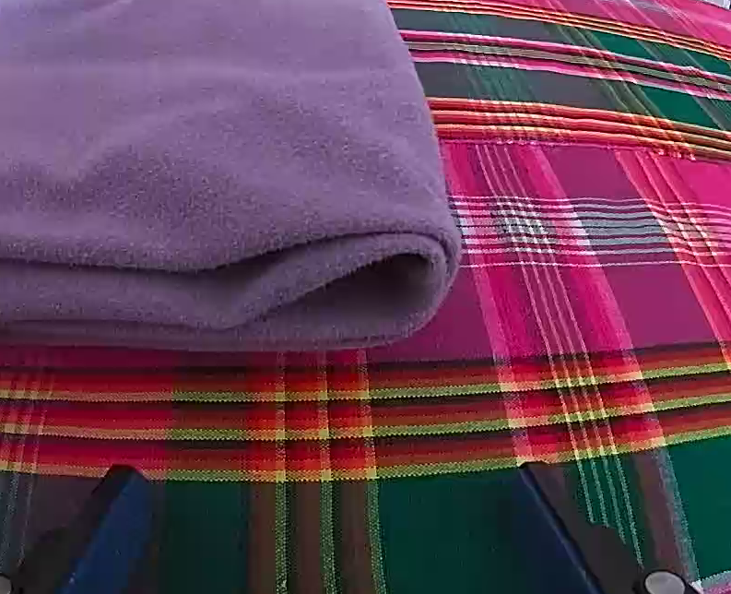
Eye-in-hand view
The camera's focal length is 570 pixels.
Along the viewing direction, how far away is the spot at pixel 552,313 in centimetres? Leave out the unit. 15.6
In this picture, how far from the camera is the spot at pixel 438,516 in centimetres? Leave out the unit. 11.7
What's the camera's distance to the spot at pixel 140,195 in centimetres? Leave out the unit. 11.1
Depth to the spot at pixel 207,440, please. (in centimetres) Leave out the unit. 12.6
How do the spot at pixel 639,414 and the spot at pixel 566,300 compare, which is closer to the camera? spot at pixel 639,414
